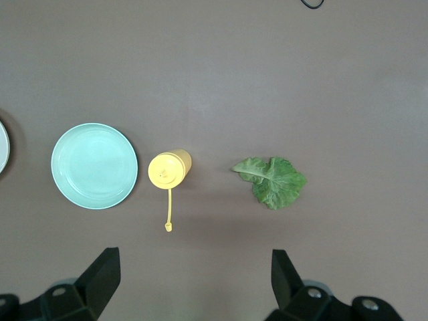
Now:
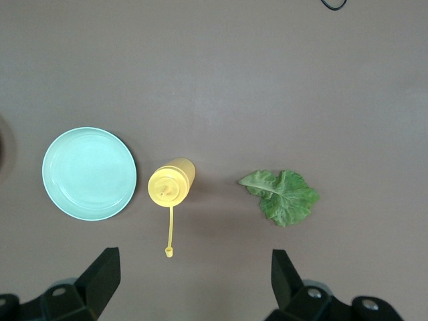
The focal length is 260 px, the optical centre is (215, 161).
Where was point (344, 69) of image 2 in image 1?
[325, 63]
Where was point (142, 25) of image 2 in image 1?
[138, 28]
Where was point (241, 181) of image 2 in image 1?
[234, 168]
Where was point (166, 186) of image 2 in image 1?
[164, 170]
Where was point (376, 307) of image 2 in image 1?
on the gripper
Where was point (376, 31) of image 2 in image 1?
[353, 26]
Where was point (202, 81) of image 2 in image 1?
[195, 78]
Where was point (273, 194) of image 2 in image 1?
[264, 179]
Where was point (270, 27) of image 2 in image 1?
[256, 26]
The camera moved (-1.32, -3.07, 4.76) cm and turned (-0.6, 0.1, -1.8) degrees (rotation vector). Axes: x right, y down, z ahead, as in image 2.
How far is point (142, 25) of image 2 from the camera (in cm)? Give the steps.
Match in image 1: (138, 28)
Lens distortion: small
With the camera's turn undone = (138, 28) rotated by (0.6, -0.1, 1.8) degrees = (141, 22)
Parallax in y = 22 − 25 = -3 px, too small to triangulate
Depth ≈ 53.0 cm
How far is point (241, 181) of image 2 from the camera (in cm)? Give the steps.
Match in image 1: (234, 168)
Lens distortion: small
With the camera's turn undone = (234, 168) rotated by (0.6, -0.1, 1.8) degrees = (233, 166)
Parallax in y = 166 − 181 = -15 px
Pixels from centre = 166 − 161 = 5 px
Depth = (focal length × move down − pixels from centre × move ahead) ÷ parallax = (260 × (-3.07) − 5 × 4.76) ÷ (-15) = (-798.2 − 23.8) ÷ (-15) = -822 ÷ (-15) = 54.8 cm
